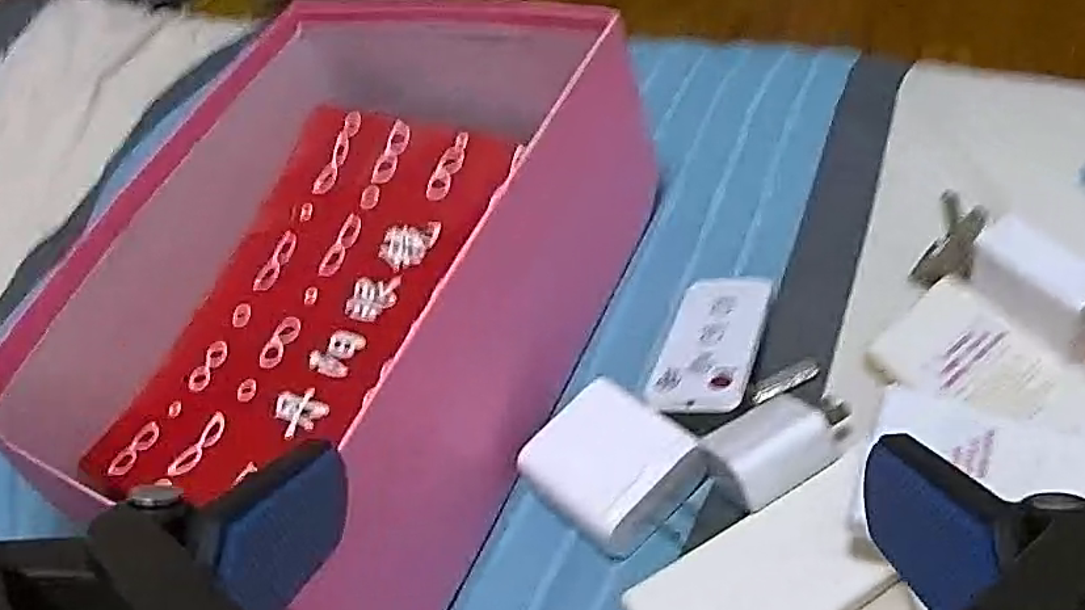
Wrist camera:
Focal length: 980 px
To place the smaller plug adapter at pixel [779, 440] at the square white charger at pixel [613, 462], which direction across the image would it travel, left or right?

left

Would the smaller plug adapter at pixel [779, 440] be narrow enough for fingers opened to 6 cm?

Yep.

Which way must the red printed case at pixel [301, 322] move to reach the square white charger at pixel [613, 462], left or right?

right

